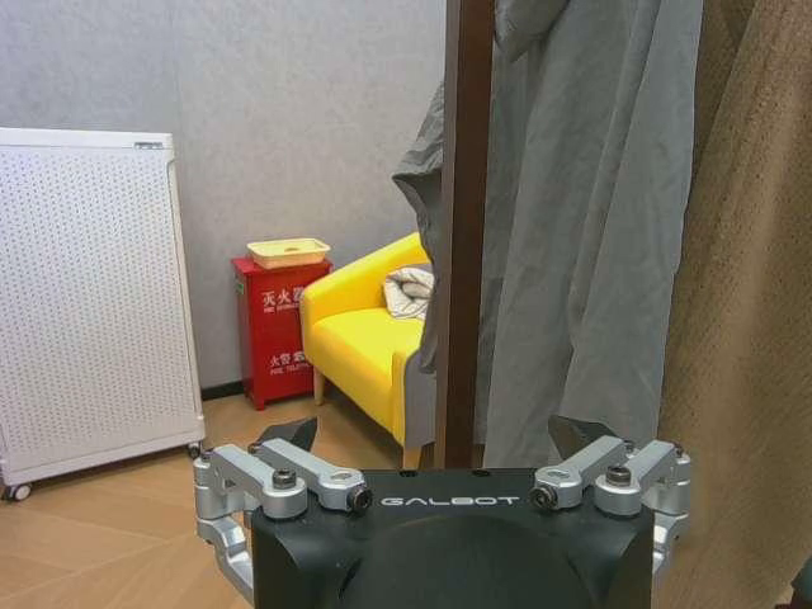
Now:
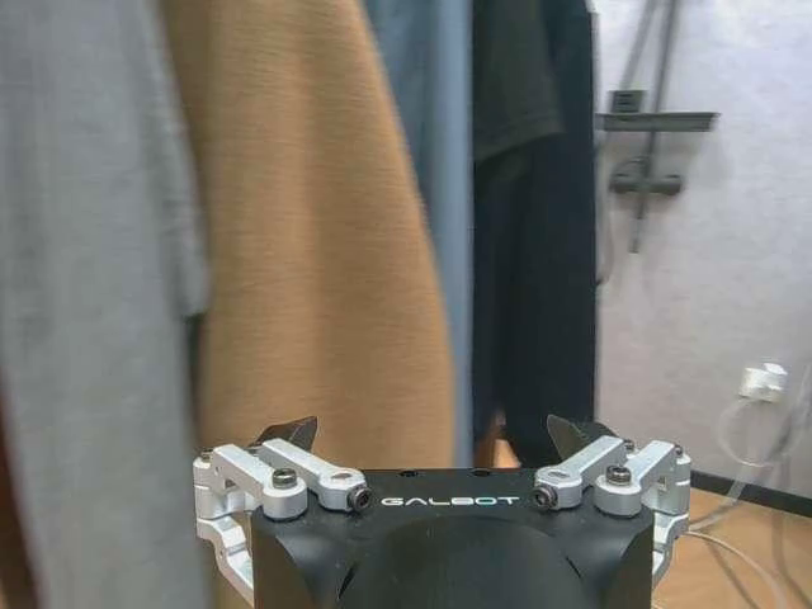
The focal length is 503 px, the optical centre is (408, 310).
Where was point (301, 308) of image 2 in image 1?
[751, 318]
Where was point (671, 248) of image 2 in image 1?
out of view
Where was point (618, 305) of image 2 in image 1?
hidden
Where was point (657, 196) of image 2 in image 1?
out of view
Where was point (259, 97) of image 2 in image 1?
[769, 109]
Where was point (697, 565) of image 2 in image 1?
out of view
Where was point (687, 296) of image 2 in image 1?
out of view
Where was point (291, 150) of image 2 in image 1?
[780, 161]
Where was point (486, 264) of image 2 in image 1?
hidden
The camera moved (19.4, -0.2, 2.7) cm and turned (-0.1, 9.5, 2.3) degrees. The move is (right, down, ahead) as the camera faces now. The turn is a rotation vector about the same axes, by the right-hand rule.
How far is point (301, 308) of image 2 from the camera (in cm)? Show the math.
In image 1: (751, 318)
Lens distortion: small
Corrected for the turn = (751, 318) rotated by (0.1, -9.5, -2.3) degrees = (640, 305)
Shift in x = 640 - 301 = 339 px
Pixels from centre = 640 - 408 = 232 px
Depth = (focal length * move right - pixels from centre * move ahead) / shift = (503 * 19.4 - 232 * 2.7) / 339 = (9758.2 - 626.4) / 339 = 9131.8 / 339 = 26.9 cm
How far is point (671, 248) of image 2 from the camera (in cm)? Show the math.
In image 1: out of view, so can't triangulate
Estimated depth ~ 143.8 cm
